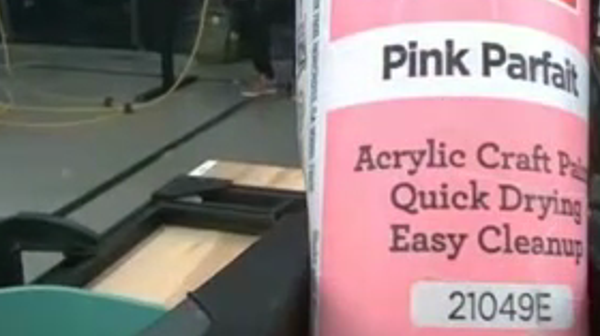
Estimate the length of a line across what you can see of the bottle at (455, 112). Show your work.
Physical size: about 3.8 cm
Opposite edges: (300, 116), (587, 110)
Size in pixels = sqrt((587 - 300)^2 + (116 - 110)^2) = 287 px
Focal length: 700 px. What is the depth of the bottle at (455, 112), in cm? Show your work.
Distance from the camera = focal length * physical size / size in pixels = 700 * 3.8 / 287 = 9.3 cm
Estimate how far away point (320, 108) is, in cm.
9.1
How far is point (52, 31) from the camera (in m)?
4.901
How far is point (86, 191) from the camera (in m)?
3.022
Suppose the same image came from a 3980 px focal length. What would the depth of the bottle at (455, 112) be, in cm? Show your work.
Distance from the camera = focal length * physical size / size in pixels = 3980 * 3.8 / 287 = 52.7 cm
